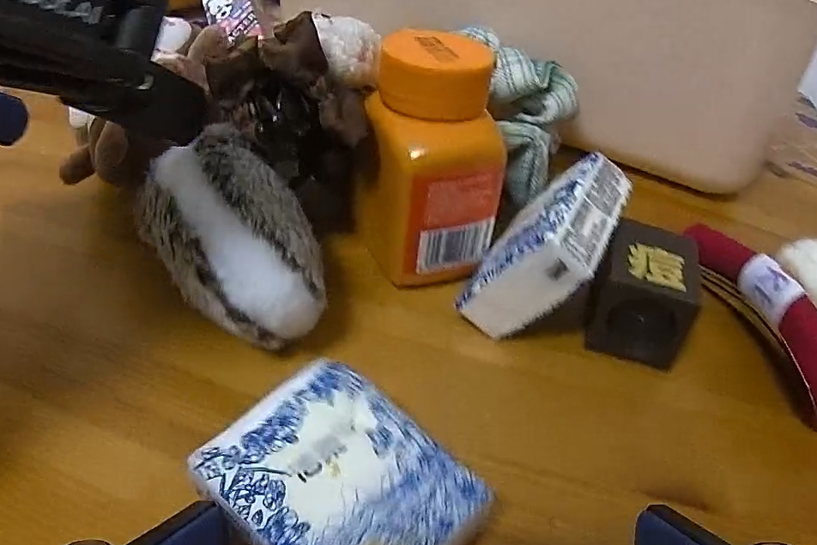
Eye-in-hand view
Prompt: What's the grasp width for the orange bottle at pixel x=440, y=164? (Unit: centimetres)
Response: Around 4.1 cm across.

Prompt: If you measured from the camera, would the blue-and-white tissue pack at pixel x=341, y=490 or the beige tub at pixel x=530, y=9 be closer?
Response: The blue-and-white tissue pack is nearer the lens.

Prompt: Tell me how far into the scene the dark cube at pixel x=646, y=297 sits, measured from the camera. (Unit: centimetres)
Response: 19.5 cm from the camera.

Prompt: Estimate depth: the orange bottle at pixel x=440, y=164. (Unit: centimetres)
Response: I'd say 18.9 cm.

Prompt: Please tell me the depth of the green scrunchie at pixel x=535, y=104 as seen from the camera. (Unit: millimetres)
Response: Roughly 259 mm from the viewpoint.

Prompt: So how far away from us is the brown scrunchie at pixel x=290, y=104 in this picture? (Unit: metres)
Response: About 0.184 m.

